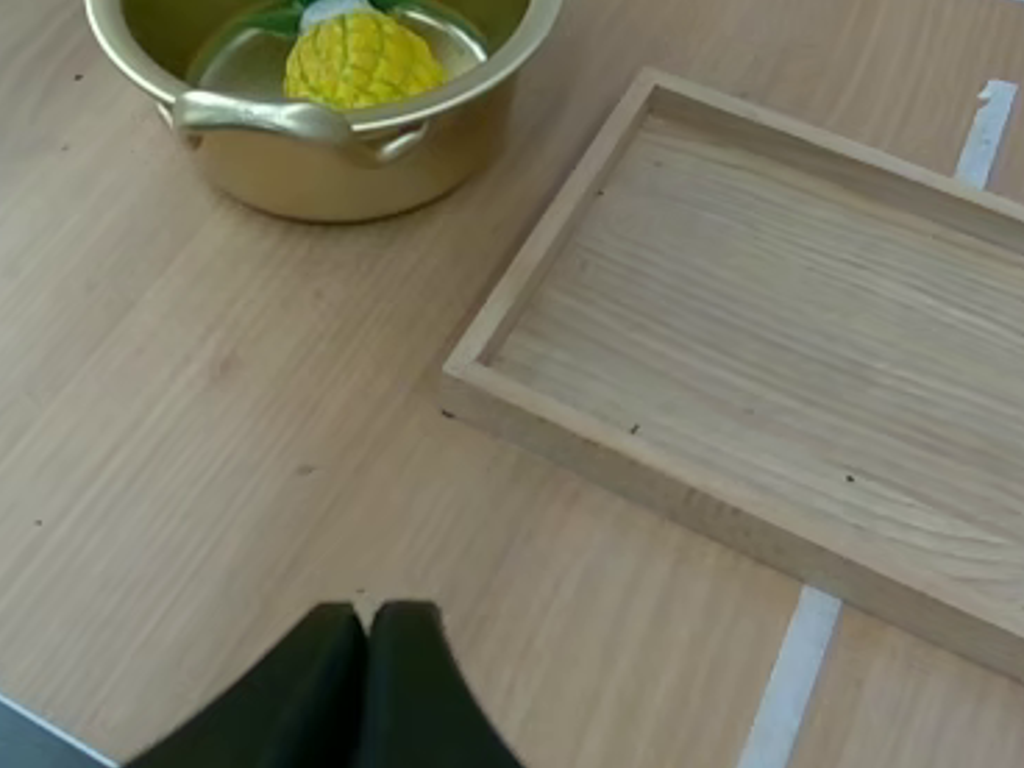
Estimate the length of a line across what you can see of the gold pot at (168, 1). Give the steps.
Actual span ≈ 14.7 cm
Opposite edges: (113, 59), (560, 5)
Apparent span = √((560 − 113)² + (59 − 5)²) = 450 px
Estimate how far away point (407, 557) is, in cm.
33.1
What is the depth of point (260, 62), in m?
0.44
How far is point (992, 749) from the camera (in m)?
0.30
